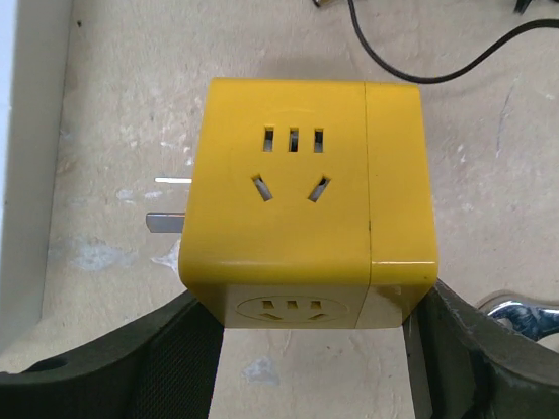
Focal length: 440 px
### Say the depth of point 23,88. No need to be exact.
148 millimeters

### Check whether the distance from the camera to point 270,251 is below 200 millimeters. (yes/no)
yes

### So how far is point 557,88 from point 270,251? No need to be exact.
145 millimeters

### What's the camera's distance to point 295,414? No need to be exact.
220 millimeters

